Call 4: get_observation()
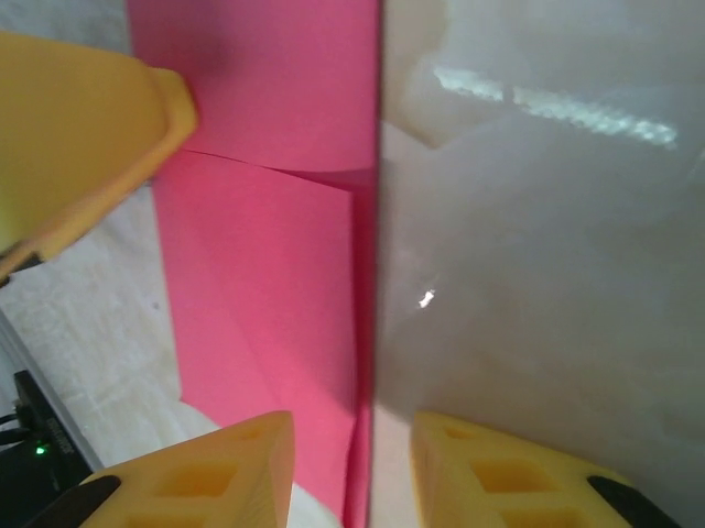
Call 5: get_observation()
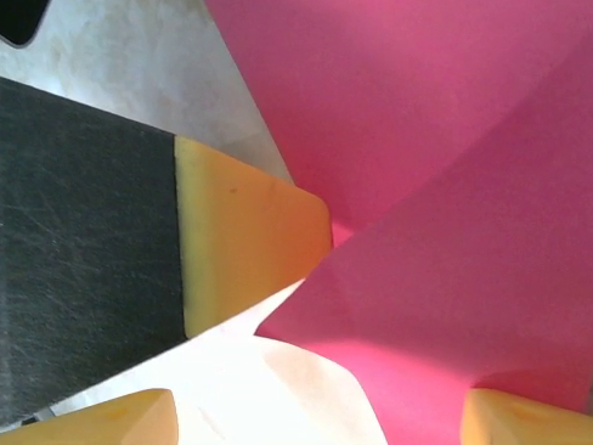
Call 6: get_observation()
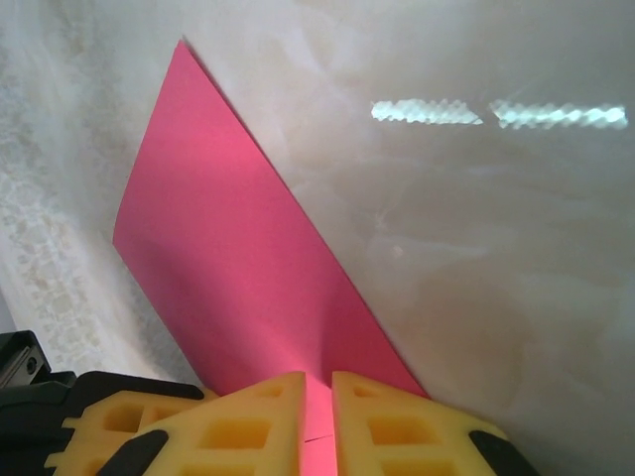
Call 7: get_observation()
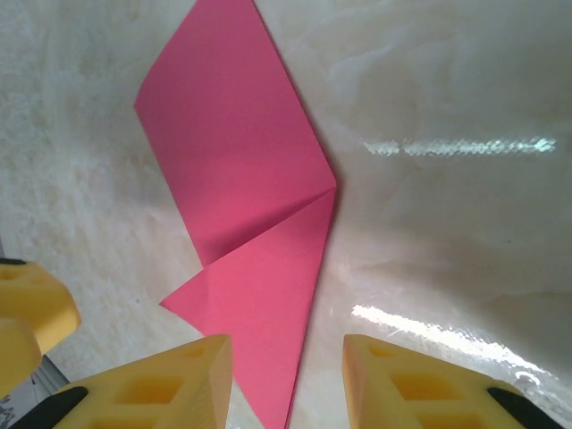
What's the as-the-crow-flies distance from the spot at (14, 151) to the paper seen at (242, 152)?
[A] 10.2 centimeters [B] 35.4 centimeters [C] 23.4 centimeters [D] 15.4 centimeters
B
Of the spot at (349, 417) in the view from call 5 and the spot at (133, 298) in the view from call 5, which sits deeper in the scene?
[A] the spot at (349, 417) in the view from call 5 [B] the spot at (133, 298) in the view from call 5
A
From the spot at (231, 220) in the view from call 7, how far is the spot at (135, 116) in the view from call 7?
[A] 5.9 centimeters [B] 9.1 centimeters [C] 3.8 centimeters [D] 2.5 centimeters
B
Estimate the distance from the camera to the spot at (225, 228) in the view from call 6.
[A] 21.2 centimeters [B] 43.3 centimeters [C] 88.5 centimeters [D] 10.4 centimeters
D
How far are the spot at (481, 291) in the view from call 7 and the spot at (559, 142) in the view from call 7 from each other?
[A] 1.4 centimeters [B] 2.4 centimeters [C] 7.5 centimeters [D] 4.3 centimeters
D
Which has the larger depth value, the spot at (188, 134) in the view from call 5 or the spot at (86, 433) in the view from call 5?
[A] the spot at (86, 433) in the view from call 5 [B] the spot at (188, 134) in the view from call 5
B
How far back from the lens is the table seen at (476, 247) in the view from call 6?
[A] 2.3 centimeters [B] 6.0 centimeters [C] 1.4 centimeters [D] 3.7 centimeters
B
